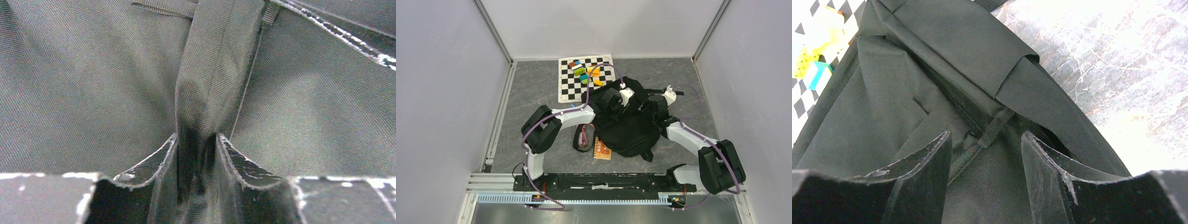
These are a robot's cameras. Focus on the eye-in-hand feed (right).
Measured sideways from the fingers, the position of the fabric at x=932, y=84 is 5.5 cm left.
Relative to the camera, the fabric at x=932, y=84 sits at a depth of 20.1 cm.
